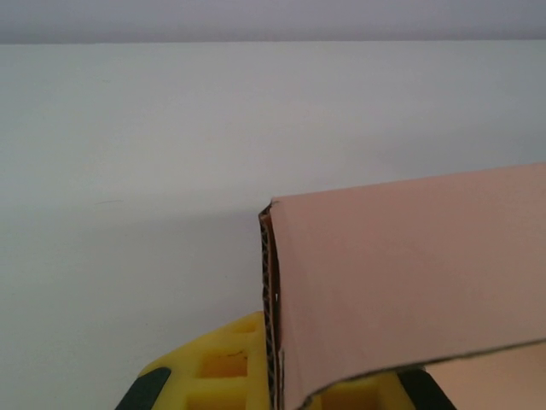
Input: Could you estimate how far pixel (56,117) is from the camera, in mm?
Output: approximately 296 millimeters
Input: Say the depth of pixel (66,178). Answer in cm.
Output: approximately 24.9 centimeters
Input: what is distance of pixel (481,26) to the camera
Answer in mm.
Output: approximately 515 millimeters
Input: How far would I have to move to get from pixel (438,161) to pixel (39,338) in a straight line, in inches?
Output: approximately 13.1 inches
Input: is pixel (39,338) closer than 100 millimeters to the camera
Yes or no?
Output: no
